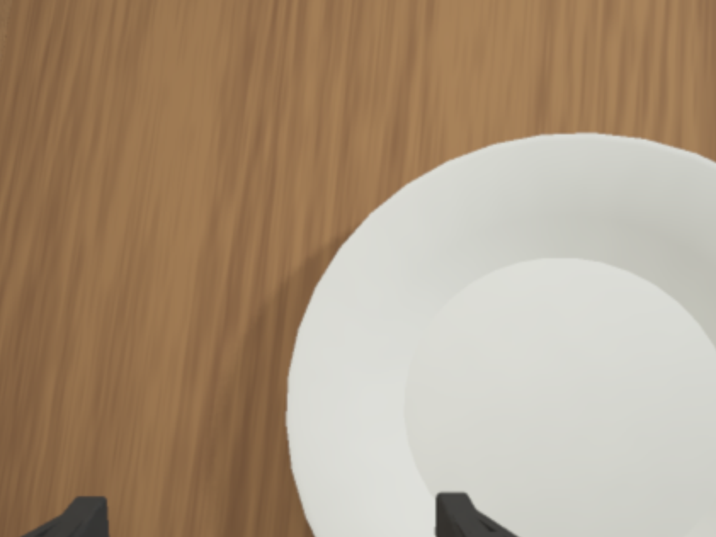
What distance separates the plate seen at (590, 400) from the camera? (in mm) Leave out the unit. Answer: 260
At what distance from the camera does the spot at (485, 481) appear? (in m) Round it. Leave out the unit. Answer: 0.26
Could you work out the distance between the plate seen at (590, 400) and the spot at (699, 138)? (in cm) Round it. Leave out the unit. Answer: 13
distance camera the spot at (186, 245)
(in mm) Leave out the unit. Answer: 301
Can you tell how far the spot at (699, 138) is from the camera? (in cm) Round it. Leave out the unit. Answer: 28
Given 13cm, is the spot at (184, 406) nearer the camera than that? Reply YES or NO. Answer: NO
